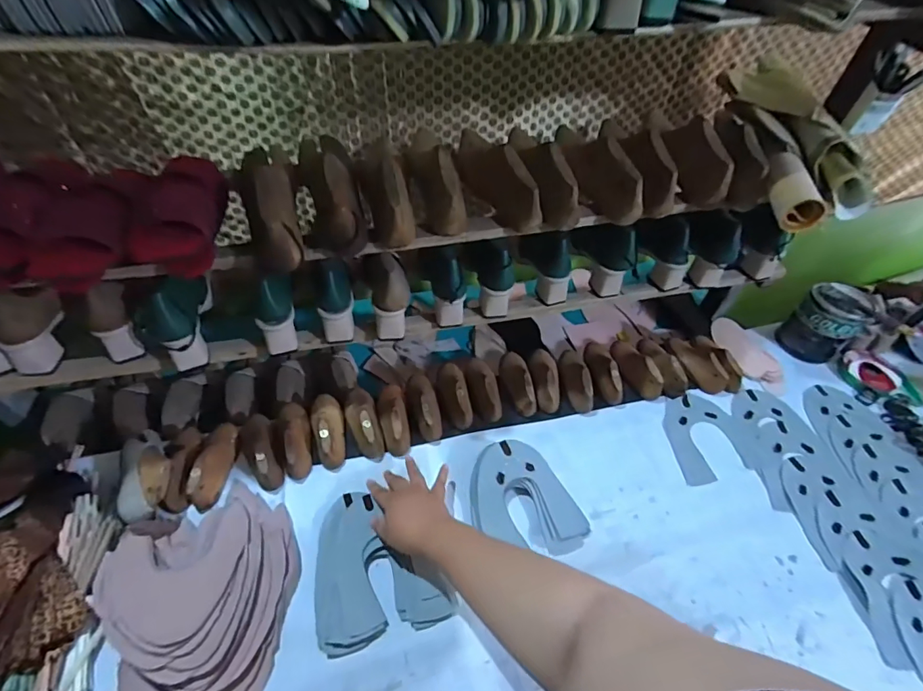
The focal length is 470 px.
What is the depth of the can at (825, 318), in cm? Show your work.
Opposite edges: (787, 353), (861, 290)
Real span: about 19.0 cm
Span in the image = sqrt((861 - 787)^2 + (353 - 290)^2) = 97 px
Distance = focal length * real span / span in the image = 470 * 19.0 / 97 = 92.1 cm
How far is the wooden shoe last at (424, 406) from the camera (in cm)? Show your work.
Opposite edges: (414, 372), (434, 442)
Real span: about 12.5 cm
Span in the image = sqrt((434 - 414)^2 + (442 - 372)^2) = 73 px
Distance = focal length * real span / span in the image = 470 * 12.5 / 73 = 80.5 cm
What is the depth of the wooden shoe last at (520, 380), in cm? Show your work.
Opposite edges: (505, 353), (533, 415)
Real span: about 12.3 cm
Span in the image = sqrt((533 - 505)^2 + (415 - 353)^2) = 68 px
Distance = focal length * real span / span in the image = 470 * 12.3 / 68 = 85.0 cm
